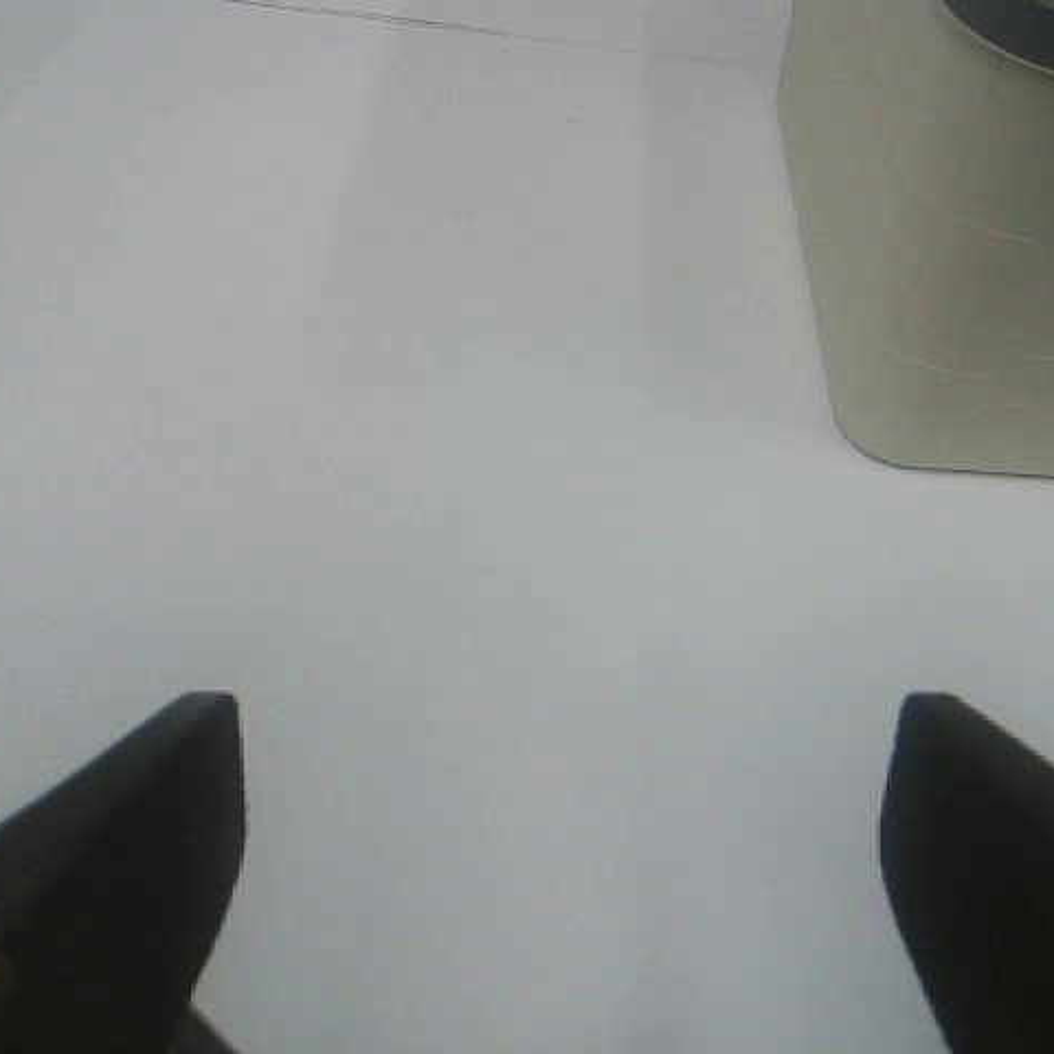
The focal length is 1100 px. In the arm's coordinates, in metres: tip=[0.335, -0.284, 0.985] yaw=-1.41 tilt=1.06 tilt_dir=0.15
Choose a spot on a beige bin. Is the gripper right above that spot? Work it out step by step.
Beige bin: at (1033, 187)
Spot straight below the gripper: below the image
Error right in the image ≈ 0.145 m
Error up in the image ≈ 0.227 m
Image right, in the arm's axes = (cos(yaw), sin(yaw)) = (cos(-1.41), sin(-1.41)) = (0.160, -0.987)
Image up, in the arm's axes = (-sin(yaw), cos(yaw)) = (0.987, 0.160)
Move = error right × image right + error up × image up = 0.145 × (0.160, -0.987) + 0.227 × (0.987, 0.160) = (0.247, -0.107) m
Goal = tip + move = (0.335, -0.284) + (0.247, -0.107) = (0.582, -0.391) m
Length of the move = √(0.247² + (-0.107)²) = 0.269 m
Lined up (within 0.02 m)? 0.269 ≥ 0.02, so no
